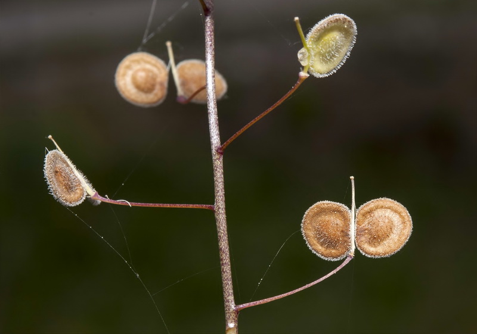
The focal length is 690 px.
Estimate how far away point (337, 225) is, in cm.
6.5
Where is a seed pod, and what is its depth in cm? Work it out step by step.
Position in the image: (359, 230)
Edge pixels: (302, 231), (411, 225)
Apparent span = √((411 − 302)² + (231 − 225)²) = 109 px
True span ≈ 1.0 cm
Depth = focal length × true span / apparent span = 690 × 1.0 / 109 = 6.3 cm
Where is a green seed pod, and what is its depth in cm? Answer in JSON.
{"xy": [328, 44], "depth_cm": 6.0}
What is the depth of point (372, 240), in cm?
6.5
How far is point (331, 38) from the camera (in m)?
0.060
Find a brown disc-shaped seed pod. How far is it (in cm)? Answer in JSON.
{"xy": [65, 179], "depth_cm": 6.4}
